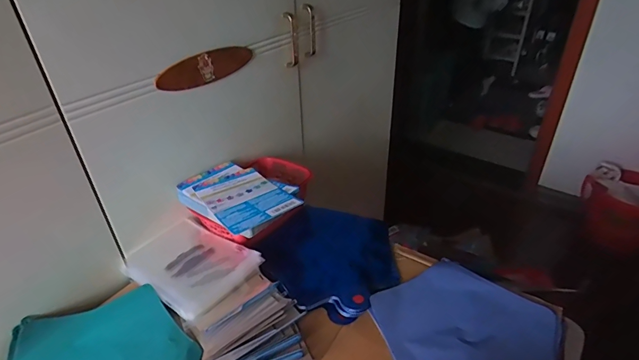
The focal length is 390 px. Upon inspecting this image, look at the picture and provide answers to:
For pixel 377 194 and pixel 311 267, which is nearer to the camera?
pixel 311 267

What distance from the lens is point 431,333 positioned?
52.3 centimetres

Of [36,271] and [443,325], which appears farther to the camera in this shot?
[36,271]

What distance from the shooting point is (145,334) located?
0.512m

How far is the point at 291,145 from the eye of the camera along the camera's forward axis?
919mm

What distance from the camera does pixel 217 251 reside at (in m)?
0.644

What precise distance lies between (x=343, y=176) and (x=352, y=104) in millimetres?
264

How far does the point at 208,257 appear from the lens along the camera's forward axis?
632 millimetres

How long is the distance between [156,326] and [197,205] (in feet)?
0.640

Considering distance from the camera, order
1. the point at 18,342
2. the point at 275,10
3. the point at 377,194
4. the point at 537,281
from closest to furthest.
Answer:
the point at 18,342 → the point at 275,10 → the point at 537,281 → the point at 377,194

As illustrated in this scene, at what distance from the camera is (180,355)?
483 millimetres

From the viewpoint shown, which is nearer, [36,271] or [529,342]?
[529,342]

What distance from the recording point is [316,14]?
2.812ft

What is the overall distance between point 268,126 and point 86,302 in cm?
46.6

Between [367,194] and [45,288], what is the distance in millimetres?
1003

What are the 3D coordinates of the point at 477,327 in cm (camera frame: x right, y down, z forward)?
(21.7, 20.3, 53.2)

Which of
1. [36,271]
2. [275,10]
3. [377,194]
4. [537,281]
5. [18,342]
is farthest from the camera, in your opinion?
[377,194]

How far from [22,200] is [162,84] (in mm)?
285

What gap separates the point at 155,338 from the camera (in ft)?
1.658

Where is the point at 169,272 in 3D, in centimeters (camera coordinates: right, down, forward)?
(-23.3, 14.3, 60.0)

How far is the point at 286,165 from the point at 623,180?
2242mm

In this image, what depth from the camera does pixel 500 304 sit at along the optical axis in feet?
1.865

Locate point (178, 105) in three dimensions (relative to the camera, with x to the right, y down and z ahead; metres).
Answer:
(-0.246, -0.129, 0.673)
